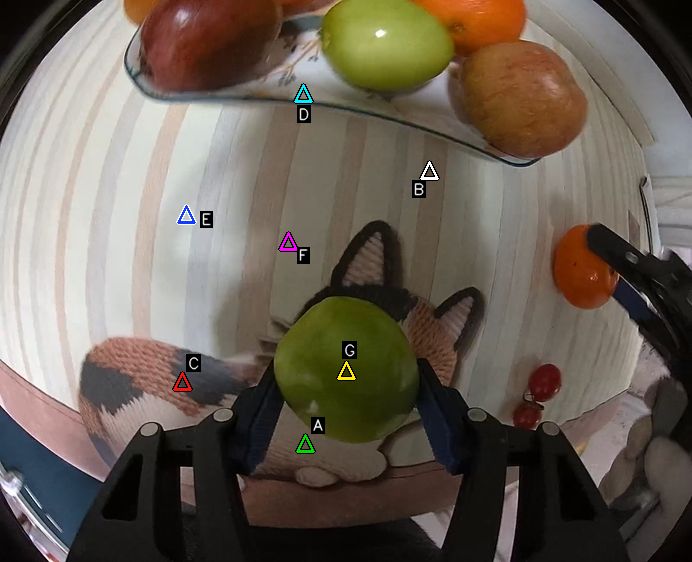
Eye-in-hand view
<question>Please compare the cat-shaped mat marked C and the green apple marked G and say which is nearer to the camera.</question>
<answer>the green apple</answer>
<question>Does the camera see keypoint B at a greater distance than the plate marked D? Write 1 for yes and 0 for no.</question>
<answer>1</answer>
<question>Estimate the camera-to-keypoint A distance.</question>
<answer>around 5.4 inches</answer>
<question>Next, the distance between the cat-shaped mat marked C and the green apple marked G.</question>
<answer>around 3.9 inches</answer>
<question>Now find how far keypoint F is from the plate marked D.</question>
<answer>around 2.9 inches</answer>
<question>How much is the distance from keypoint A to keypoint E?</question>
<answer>around 5.5 inches</answer>
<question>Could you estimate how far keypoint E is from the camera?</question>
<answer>around 4.2 inches</answer>
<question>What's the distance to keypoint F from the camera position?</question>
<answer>around 4.7 inches</answer>
